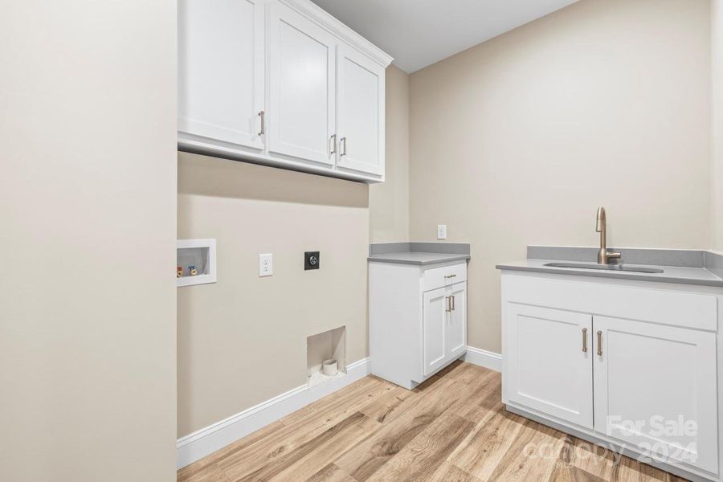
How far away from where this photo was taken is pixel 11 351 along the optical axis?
0.93 metres

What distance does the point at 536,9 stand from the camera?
7.04ft

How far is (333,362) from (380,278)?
668 mm

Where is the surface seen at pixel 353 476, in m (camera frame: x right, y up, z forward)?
(-0.03, -1.03, 1.40)

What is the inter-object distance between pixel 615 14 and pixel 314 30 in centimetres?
183

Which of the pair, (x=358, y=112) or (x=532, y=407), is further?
(x=358, y=112)

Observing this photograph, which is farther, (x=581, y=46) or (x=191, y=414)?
(x=581, y=46)

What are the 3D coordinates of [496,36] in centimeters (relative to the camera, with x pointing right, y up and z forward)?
(102, 155, 243)

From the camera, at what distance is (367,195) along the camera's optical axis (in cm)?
242

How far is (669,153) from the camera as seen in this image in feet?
5.92

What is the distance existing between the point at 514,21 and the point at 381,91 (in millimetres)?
1053

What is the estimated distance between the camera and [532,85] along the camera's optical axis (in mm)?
2273

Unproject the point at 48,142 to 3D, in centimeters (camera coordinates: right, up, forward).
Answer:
(-95, 30, 98)

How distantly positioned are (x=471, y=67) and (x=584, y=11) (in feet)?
2.49

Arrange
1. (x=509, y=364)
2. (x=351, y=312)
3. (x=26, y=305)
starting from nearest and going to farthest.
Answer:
(x=26, y=305) < (x=509, y=364) < (x=351, y=312)

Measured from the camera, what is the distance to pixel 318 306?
6.79 ft

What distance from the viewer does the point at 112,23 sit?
3.52 ft

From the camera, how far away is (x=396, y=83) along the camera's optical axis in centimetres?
287

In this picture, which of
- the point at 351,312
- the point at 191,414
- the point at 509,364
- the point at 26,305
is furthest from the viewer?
the point at 351,312

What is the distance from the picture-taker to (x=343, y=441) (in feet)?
5.38

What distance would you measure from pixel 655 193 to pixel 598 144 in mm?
428

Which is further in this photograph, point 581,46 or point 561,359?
point 581,46

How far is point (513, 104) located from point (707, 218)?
1.31m
